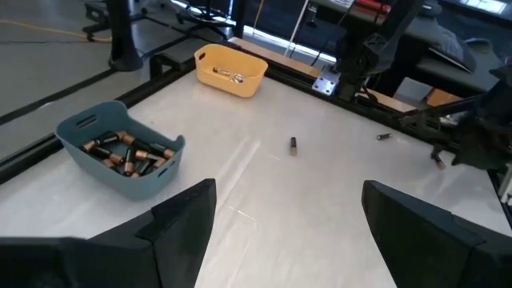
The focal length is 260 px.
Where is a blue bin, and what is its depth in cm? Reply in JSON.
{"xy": [120, 152], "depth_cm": 39.9}
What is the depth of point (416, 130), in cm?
61.9
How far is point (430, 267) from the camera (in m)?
0.067
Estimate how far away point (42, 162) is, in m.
0.364
